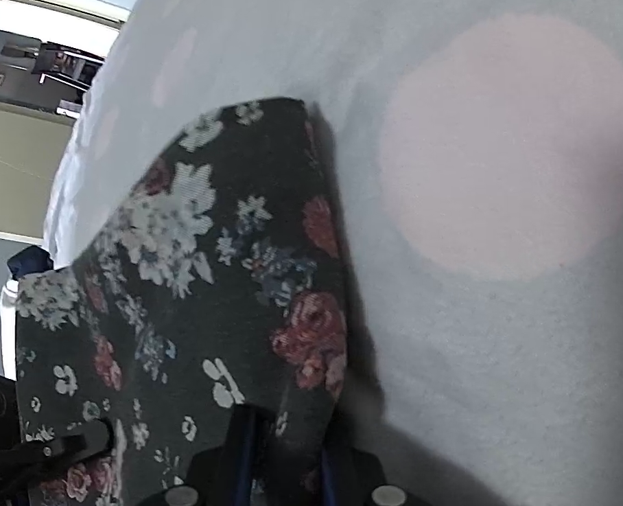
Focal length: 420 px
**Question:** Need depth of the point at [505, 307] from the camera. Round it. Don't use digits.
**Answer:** ten centimetres

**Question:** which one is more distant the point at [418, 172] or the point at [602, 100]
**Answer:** the point at [418, 172]

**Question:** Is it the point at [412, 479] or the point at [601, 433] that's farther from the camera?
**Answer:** the point at [412, 479]

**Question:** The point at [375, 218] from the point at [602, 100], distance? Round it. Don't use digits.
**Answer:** eight centimetres

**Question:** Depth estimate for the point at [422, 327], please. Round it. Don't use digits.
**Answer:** twelve centimetres

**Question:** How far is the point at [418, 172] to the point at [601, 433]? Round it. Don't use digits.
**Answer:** nine centimetres

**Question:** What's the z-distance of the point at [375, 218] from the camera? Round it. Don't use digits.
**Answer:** fourteen centimetres

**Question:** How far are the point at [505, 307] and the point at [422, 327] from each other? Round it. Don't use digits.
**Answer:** three centimetres

